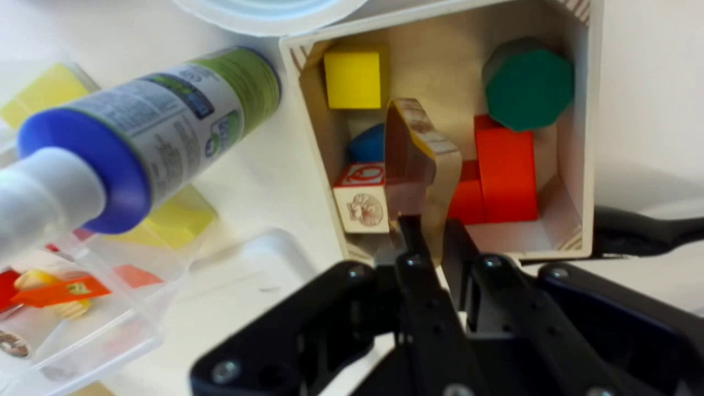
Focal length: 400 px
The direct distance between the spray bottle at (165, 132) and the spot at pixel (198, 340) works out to 30 centimeters.
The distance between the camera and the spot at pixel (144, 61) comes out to 26 centimeters.
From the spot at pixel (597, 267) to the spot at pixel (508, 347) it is 23 centimeters.
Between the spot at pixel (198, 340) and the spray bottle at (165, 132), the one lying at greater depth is the spot at pixel (198, 340).
